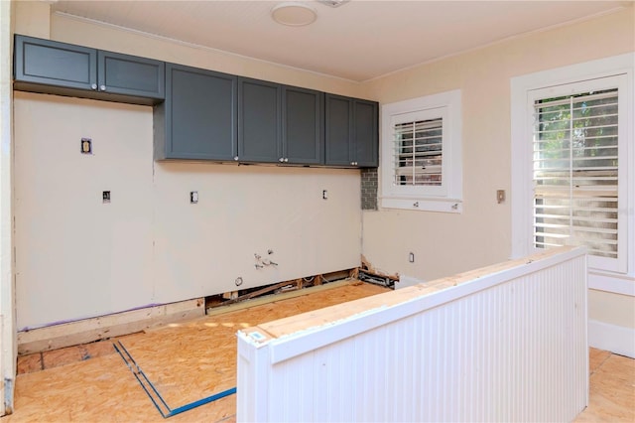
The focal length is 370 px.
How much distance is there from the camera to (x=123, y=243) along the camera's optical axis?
10.7 ft

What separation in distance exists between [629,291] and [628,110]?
4.50 ft

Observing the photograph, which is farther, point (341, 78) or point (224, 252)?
point (341, 78)

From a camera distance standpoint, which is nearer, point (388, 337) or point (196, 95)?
point (388, 337)

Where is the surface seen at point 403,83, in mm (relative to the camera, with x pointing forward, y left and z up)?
(4426, -1021, 1517)

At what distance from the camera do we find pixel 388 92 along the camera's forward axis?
461 cm

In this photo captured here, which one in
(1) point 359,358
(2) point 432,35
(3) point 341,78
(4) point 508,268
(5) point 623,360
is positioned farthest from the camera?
(3) point 341,78

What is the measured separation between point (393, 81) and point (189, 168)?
2.64 m

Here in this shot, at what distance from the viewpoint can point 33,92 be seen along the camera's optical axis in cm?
283

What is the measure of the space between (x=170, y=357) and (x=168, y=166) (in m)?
1.68

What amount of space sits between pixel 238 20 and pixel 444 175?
8.29ft

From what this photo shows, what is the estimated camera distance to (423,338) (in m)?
1.25

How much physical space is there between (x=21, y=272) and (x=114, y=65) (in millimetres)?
1726

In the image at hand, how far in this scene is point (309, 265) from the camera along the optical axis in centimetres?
452

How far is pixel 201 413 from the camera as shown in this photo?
2.13 metres

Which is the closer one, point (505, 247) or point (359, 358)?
point (359, 358)

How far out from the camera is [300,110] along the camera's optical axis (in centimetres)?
398

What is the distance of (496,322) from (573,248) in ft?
3.39

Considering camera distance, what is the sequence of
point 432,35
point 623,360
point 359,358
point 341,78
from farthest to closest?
point 341,78 → point 432,35 → point 623,360 → point 359,358

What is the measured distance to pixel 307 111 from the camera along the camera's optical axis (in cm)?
404

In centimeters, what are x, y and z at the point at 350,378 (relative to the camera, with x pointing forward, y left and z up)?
(103, -9, -46)

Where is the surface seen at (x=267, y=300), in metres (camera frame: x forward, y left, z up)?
(4.08, 0.55, -0.97)

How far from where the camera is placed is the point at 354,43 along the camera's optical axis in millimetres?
3537
